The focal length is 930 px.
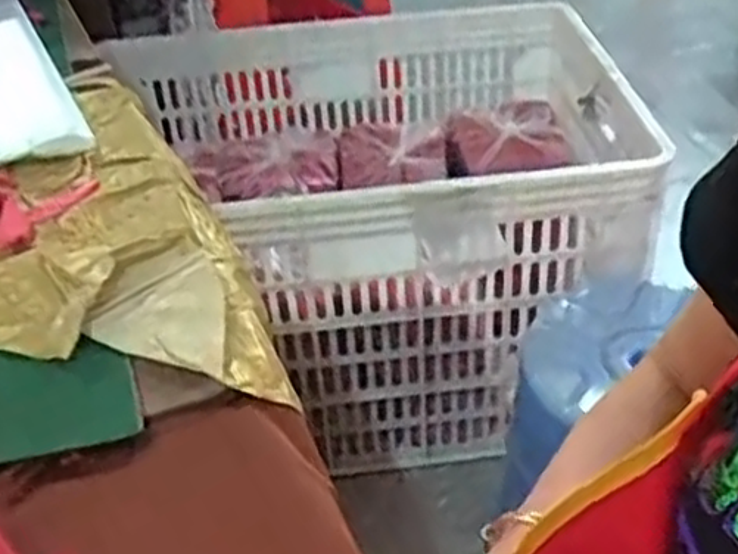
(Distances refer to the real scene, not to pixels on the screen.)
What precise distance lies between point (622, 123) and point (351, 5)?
46.75 inches

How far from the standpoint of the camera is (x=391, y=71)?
1.427 metres

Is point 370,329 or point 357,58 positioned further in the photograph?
point 357,58

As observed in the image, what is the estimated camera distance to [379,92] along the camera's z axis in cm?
143.6

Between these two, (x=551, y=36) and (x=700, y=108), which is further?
(x=700, y=108)

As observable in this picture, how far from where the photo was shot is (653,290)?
100.5cm

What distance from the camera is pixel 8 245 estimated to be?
653 millimetres

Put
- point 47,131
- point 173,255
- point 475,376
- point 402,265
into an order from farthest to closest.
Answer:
1. point 47,131
2. point 475,376
3. point 402,265
4. point 173,255

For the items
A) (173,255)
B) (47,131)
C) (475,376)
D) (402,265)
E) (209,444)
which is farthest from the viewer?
(47,131)

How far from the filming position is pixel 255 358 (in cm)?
57.5

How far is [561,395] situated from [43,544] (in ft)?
2.180

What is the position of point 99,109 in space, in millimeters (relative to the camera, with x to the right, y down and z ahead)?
(-251, -155, 880)

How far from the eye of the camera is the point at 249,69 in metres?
1.414

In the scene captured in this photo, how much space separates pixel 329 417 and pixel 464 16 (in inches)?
26.64

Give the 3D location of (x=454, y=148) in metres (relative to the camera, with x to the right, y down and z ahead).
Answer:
(0.123, -0.185, 1.349)

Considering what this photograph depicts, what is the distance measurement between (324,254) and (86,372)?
45.7 cm

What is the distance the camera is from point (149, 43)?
1408mm

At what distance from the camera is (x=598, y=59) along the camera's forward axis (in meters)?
1.202

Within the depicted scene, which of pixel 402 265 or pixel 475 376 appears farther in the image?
pixel 475 376

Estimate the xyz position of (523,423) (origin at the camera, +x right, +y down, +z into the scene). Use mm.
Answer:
(166, 157, 992)

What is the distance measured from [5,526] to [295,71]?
3.467 feet

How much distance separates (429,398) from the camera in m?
1.140

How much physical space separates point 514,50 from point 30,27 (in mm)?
708
